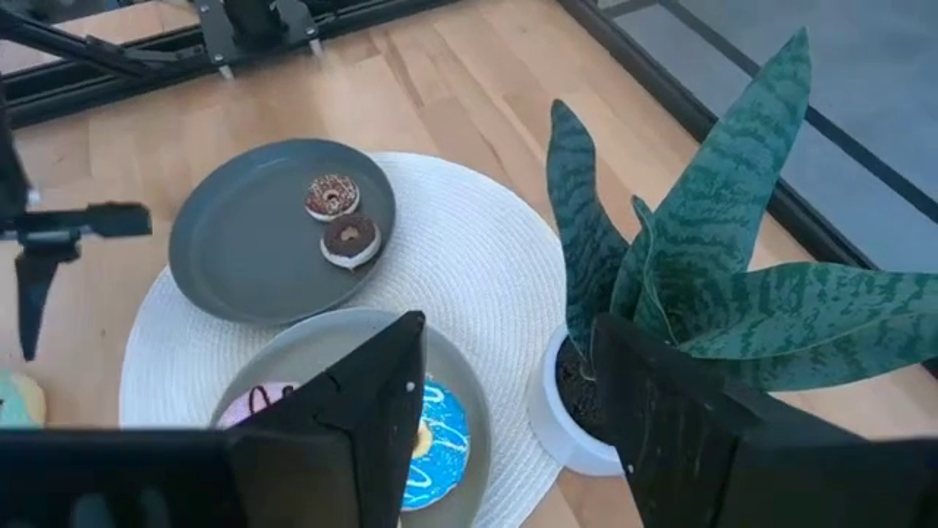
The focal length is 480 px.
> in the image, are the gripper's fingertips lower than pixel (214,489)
No.
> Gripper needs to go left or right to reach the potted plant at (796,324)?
Right!
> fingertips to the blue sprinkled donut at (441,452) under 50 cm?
yes
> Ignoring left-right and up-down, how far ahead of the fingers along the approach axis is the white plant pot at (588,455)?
Roughly 12.4 cm.
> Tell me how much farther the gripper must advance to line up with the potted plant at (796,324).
Around 5.2 cm to go.
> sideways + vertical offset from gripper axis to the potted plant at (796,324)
To center the potted plant at (796,324) on the tool axis, the gripper moves 10.4 cm to the right and 2.3 cm down.
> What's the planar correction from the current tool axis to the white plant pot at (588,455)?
It's 5.8 cm to the right and 14.6 cm down.
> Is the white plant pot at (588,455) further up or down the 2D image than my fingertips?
The white plant pot at (588,455) is further down in the 2D image.
